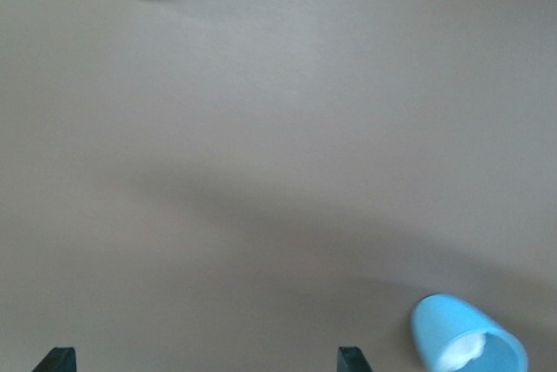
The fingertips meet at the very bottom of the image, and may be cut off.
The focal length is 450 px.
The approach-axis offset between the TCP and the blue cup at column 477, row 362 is 0.281 m.
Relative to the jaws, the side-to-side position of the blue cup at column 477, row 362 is 0.258 m to the right.
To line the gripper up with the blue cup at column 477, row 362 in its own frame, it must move 0.142 m down.
